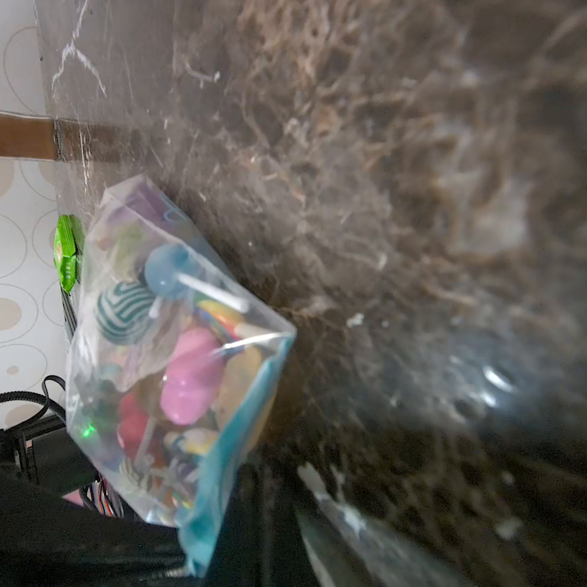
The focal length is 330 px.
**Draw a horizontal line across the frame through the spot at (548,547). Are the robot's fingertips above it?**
Yes.

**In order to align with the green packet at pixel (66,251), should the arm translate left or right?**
Left.

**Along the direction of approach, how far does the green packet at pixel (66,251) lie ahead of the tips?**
0.279 m.

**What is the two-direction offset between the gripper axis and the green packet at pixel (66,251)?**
0.215 m left and 0.038 m down.

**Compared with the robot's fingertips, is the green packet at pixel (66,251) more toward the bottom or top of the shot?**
Top.

